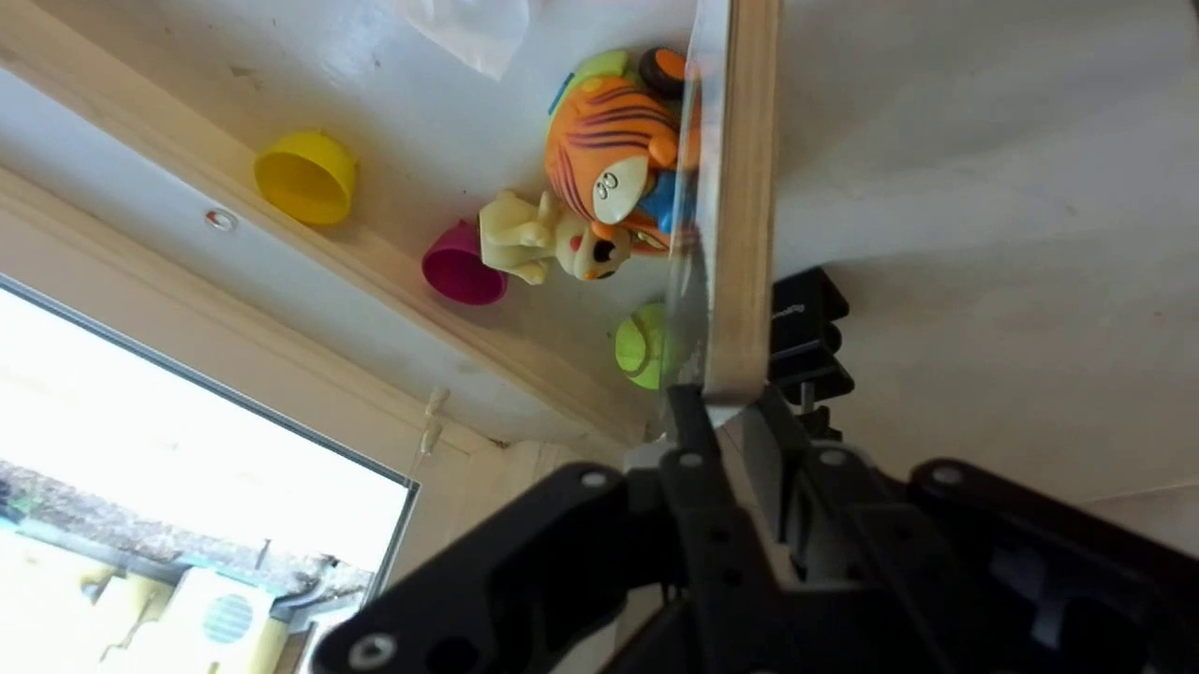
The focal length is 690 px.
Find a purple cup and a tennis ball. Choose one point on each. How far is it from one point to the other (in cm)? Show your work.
Purple cup: at (460, 277), depth ≈ 49.5 cm
Tennis ball: at (643, 329), depth ≈ 49.0 cm
Offset in the image plane ≈ 13.6 cm
Depth offset = 49.5 − 49.0 = 0.5 cm
Straight-line distance = √(offset in the image plane² + depth offset²) = √(13.6² + 0.5²) = 13.6 cm
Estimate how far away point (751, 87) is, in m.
0.14
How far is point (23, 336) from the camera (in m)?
0.43
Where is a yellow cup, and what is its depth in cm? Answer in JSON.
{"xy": [305, 174], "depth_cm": 44.1}
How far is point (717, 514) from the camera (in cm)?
10.3
